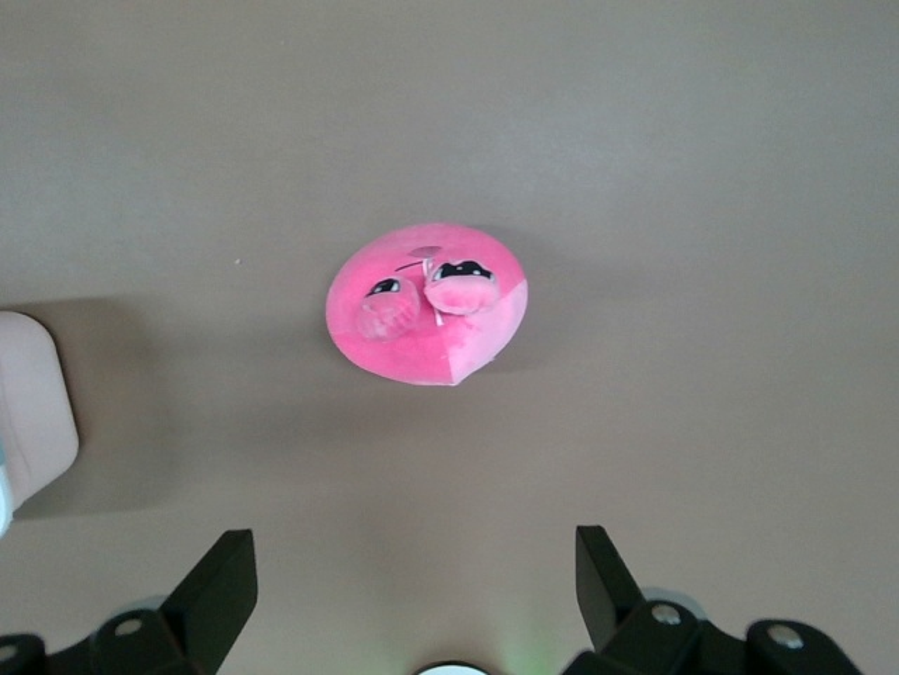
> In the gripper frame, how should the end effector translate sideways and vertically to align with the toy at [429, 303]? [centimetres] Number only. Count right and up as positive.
(-0.5, 5.7)
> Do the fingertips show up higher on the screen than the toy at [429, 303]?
no
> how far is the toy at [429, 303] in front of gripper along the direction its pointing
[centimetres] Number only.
27.1
